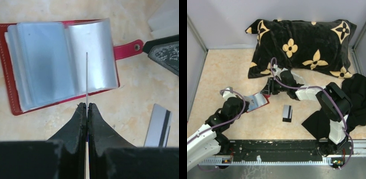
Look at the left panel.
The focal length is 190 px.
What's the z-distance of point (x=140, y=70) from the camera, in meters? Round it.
0.33 m.
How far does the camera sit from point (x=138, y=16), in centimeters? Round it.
33 cm.
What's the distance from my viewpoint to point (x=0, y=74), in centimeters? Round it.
21 cm.
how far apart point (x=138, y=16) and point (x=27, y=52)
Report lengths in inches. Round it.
8 in.
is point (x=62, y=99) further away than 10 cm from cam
Yes.
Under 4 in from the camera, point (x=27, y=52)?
No.
